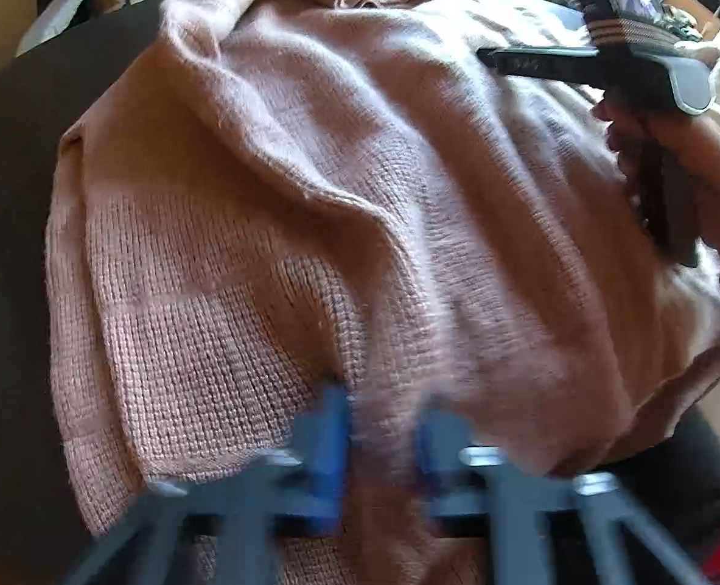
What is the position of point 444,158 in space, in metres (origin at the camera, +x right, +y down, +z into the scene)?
(0.038, -0.061, 0.162)

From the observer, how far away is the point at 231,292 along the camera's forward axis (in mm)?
123

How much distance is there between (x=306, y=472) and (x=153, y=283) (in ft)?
0.29

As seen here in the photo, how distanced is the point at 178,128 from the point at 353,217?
10.3 cm

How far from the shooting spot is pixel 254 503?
66mm

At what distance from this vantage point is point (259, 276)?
0.409 feet

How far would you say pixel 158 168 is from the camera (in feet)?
0.47

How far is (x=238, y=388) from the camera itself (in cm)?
11.1

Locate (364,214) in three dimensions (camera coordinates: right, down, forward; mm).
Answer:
(2, -26, 124)

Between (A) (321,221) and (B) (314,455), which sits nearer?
(B) (314,455)

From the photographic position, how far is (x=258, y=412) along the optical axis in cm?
11.0

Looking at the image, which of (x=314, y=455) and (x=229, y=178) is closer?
(x=314, y=455)

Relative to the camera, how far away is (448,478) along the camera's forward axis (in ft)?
0.24

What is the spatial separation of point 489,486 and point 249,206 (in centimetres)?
12.1

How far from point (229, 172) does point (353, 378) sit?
0.10m

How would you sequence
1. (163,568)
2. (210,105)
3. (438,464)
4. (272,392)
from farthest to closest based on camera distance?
(210,105)
(272,392)
(438,464)
(163,568)

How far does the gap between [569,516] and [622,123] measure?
175 mm

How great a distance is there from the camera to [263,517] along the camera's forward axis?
6.2cm

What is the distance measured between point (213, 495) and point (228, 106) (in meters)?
0.14

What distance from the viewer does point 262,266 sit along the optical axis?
4.94 inches

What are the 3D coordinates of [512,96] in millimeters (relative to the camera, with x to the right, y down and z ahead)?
(86, -112, 180)

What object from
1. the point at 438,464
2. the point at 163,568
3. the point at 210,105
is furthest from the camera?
the point at 210,105
